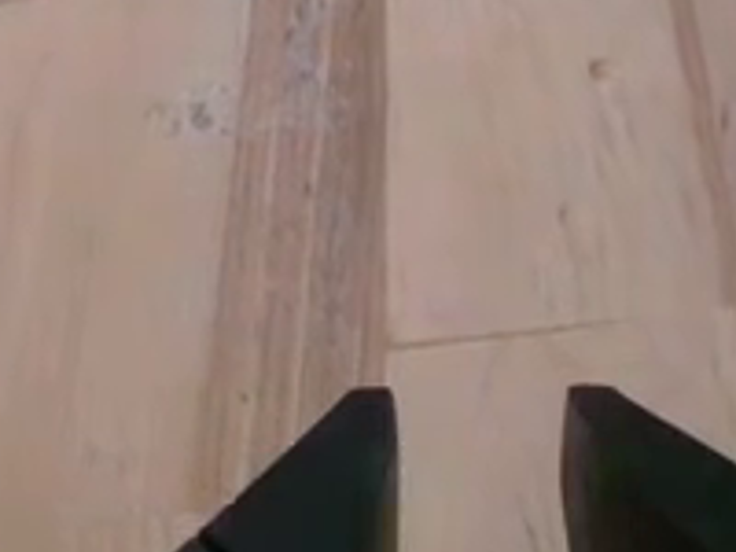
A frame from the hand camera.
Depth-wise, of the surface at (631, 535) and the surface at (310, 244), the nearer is the surface at (631, 535).
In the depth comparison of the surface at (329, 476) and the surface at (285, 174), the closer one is the surface at (329, 476).
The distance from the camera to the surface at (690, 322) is 0.152 m.
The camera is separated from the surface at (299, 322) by 0.167 m.
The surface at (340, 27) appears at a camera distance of 0.194 m.
